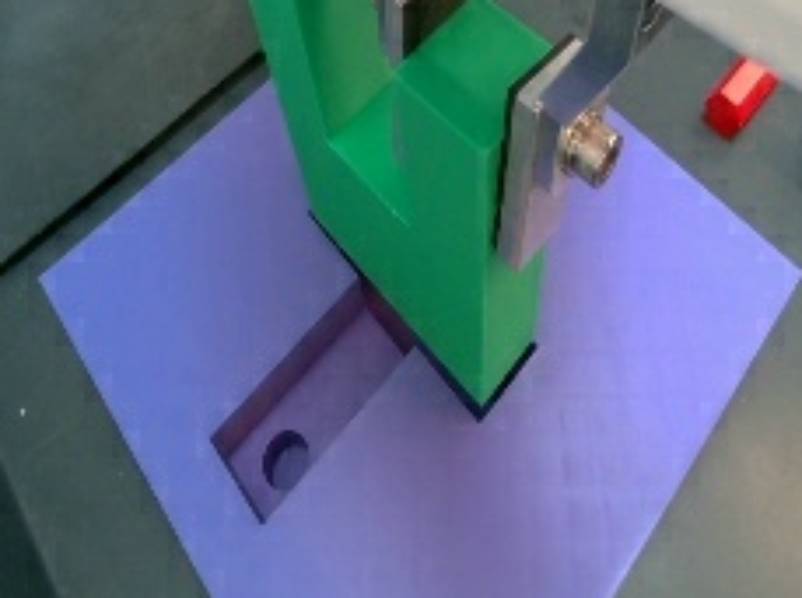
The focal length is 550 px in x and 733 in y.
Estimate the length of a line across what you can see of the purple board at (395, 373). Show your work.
True size: about 23.0 cm
Edge pixels: (165, 175), (626, 573)
Apparent size = sqrt((626 - 165)^2 + (573 - 175)^2) = 609 px
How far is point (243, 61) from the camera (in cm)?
34.6
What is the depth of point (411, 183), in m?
0.15
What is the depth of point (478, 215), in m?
0.13
